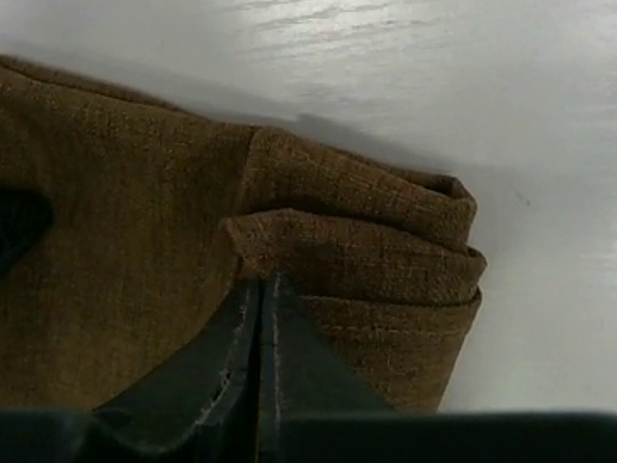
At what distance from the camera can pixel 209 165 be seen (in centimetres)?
18.5

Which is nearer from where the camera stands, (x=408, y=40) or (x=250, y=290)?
(x=250, y=290)

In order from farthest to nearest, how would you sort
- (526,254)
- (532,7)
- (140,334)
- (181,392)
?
1. (140,334)
2. (526,254)
3. (532,7)
4. (181,392)

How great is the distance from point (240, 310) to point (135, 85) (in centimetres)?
10.0

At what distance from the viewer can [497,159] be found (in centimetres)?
17.2

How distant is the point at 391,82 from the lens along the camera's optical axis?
0.172 metres

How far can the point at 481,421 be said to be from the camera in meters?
0.034

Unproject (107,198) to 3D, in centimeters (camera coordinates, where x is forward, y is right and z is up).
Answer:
(20.3, -6.1, 1.0)

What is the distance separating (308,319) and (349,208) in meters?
0.059

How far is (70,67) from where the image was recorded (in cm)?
19.6

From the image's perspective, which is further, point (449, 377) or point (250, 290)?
point (449, 377)

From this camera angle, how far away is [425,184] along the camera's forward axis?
17.5 centimetres

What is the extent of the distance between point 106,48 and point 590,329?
0.155 meters

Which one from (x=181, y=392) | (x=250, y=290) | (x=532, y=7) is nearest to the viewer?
(x=181, y=392)

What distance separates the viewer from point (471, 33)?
16.3cm

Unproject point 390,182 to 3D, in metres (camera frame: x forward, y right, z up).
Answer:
(0.166, 0.020, 0.012)

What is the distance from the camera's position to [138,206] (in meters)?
0.200

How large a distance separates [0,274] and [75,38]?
75 mm

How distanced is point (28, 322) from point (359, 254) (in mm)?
126

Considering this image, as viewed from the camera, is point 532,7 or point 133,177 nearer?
point 532,7

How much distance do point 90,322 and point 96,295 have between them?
1.1cm

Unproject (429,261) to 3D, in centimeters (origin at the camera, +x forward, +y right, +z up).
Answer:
(16.7, 3.0, -0.7)

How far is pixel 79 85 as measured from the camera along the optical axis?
0.636 ft
